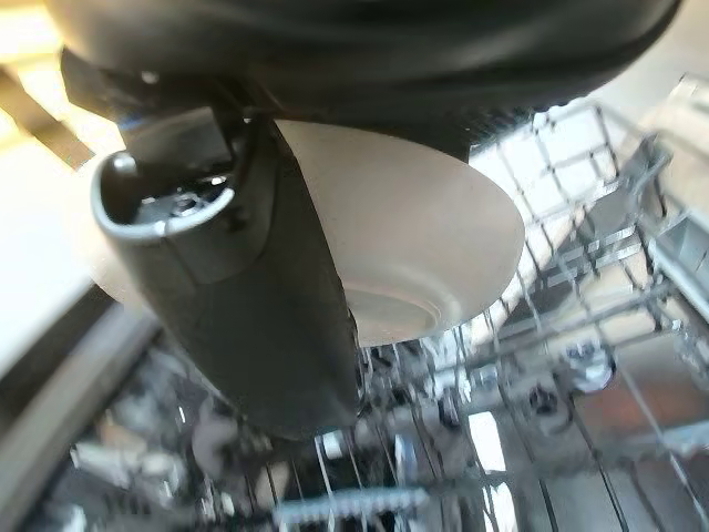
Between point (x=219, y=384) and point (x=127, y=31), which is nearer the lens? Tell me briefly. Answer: Point (x=127, y=31).
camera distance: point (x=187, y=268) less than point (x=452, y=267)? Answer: yep
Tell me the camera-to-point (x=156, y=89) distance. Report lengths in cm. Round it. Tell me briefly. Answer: 4 cm from the camera.
